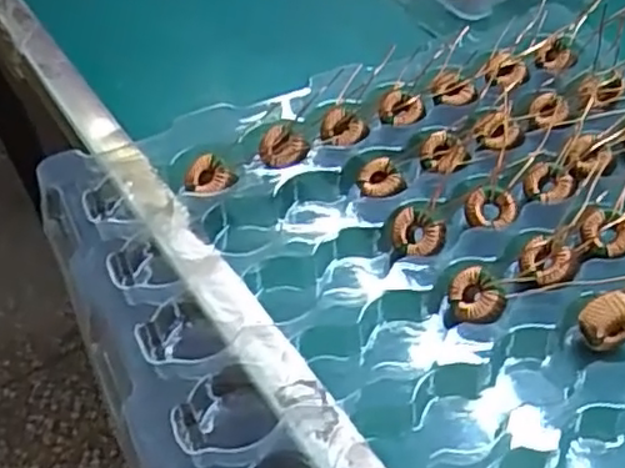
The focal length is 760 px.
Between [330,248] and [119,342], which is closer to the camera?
[119,342]

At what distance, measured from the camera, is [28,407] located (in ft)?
3.689

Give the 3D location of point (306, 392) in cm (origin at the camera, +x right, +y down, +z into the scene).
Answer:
(-0.1, 5.6, 28.0)

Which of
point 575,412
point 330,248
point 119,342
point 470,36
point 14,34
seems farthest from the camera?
point 14,34

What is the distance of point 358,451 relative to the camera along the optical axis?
0.263 m

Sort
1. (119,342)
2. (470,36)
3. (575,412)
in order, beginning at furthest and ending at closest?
(470,36), (119,342), (575,412)

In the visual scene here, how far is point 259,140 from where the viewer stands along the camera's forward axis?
350 millimetres

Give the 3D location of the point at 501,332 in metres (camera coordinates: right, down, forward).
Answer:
(0.070, 0.036, 0.276)

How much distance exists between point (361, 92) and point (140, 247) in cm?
12.4

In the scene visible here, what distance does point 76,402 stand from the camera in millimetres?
1121

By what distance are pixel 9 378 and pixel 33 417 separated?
0.073 metres

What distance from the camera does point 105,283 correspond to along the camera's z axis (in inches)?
11.88

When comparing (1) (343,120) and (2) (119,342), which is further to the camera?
(1) (343,120)

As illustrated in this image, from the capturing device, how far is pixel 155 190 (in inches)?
13.81

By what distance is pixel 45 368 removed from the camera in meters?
1.158

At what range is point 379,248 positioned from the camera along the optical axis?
31.3 cm

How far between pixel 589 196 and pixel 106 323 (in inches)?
7.84

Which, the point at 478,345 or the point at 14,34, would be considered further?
the point at 14,34

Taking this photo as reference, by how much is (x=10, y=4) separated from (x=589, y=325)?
38.1 cm

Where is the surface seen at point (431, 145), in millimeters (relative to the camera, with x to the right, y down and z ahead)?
(55, -41, 344)

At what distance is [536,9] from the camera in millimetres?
410

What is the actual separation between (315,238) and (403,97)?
3.51 inches

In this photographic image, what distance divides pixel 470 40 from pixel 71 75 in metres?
0.216
